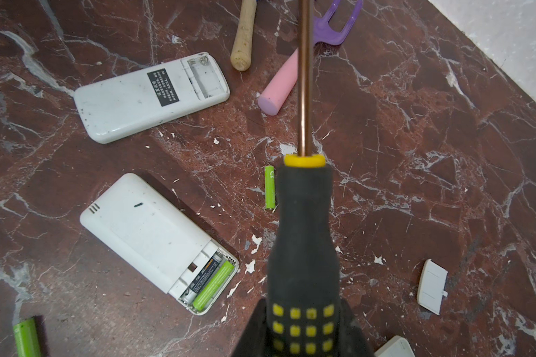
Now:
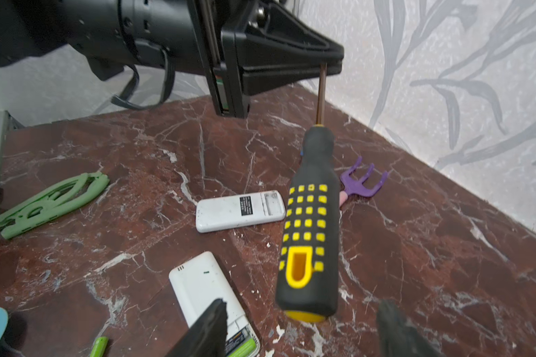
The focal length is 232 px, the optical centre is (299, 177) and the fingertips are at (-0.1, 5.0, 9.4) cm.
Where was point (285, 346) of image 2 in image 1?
[266, 253]
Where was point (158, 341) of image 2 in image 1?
[110, 296]
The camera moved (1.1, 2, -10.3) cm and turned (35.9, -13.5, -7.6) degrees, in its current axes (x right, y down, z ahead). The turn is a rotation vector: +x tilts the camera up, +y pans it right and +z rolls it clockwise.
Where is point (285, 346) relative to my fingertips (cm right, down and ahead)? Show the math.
In image 1: (266, 253)
Lens distortion: small
Without the rotation = (266, 253) rotated by (-35.9, 13.5, 7.6) degrees = (291, 487)
Disparity in y = 487 - 346 = 141 px
Pixels from centre = 487 - 177 = 310 px
Depth = (focal length × move down - pixels from centre × move ahead) / disparity = (232 × 2 - 310 × (-10.3)) / 141 = (464 - (-3193)) / 141 = 3657 / 141 = 25.9 cm
Right of the camera ≈ -1.5 cm
Down from the camera ≈ 17.7 cm
Offset = (right, down, depth) - fingertips = (-1.5, 17.7, 25.9) - (-0.1, 5.0, 9.4) = (-1.4, 12.7, 16.5) cm
Would closing now pinch that exact spot? no
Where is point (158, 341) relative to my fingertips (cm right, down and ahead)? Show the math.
In image 1: (110, 296)
Lens distortion: small
Without the rotation = (110, 296) rotated by (-35.9, 13.5, 7.6) degrees = (66, 494)
Disparity in y = 494 - 341 = 153 px
Pixels from centre = 494 - 177 = 317 px
Depth = (focal length × move down - pixels from centre × move ahead) / disparity = (232 × 2 - 317 × (-10.3)) / 153 = (464 - (-3265.1)) / 153 = 3729.1 / 153 = 24.4 cm
Right of the camera ≈ -14.8 cm
Down from the camera ≈ 16.2 cm
Offset = (right, down, depth) - fingertips = (-14.8, 16.2, 24.4) - (-0.1, 5.0, 9.4) = (-14.7, 11.2, 15.0) cm
Would closing now pinch that exact spot? no
